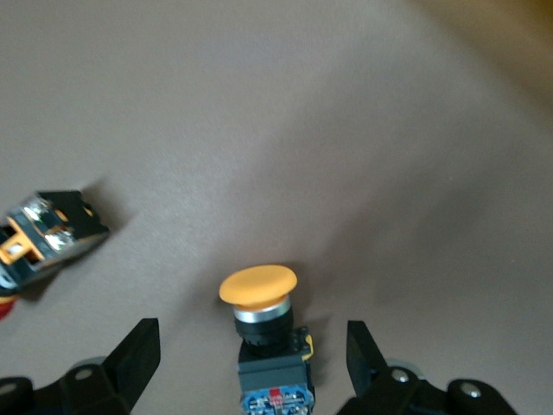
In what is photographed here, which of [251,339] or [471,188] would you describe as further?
[471,188]

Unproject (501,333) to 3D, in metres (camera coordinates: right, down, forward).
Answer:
(0.121, 0.068, 0.180)

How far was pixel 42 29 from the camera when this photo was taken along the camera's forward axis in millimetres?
180

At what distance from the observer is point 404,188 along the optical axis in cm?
17.7

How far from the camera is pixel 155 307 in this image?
7.37 inches

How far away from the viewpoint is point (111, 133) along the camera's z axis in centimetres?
18.2

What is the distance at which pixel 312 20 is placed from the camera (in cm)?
17.3

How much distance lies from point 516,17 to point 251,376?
0.216 m

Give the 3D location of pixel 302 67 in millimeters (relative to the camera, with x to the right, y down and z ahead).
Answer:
(13, -74, 175)

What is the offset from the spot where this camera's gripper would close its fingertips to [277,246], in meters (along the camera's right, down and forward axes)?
(0.010, -0.039, 0.018)

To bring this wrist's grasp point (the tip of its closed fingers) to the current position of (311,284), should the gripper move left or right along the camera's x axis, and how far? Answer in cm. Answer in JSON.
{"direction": "right", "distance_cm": 2.9}

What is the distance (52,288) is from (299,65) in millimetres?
185

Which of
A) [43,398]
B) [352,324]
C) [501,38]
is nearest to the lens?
[43,398]

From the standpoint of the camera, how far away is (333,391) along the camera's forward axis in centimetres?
18.7

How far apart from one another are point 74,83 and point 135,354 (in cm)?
14.7

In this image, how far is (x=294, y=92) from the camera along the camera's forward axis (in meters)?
0.176

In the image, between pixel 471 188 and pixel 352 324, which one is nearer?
pixel 352 324

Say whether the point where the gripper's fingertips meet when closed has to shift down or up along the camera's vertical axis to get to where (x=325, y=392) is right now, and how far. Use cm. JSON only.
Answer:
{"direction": "down", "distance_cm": 4.3}

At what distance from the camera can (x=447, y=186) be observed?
0.577 ft

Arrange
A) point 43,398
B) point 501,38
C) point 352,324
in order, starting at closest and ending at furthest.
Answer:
point 43,398 < point 352,324 < point 501,38

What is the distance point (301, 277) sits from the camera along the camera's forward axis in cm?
18.2

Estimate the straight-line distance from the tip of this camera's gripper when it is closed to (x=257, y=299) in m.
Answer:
0.025

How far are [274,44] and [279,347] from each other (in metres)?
0.152

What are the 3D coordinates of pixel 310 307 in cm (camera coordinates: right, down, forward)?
(1.8, 5.4, 18.4)

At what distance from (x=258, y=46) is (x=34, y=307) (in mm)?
192

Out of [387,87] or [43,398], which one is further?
[387,87]

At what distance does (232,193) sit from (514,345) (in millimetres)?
174
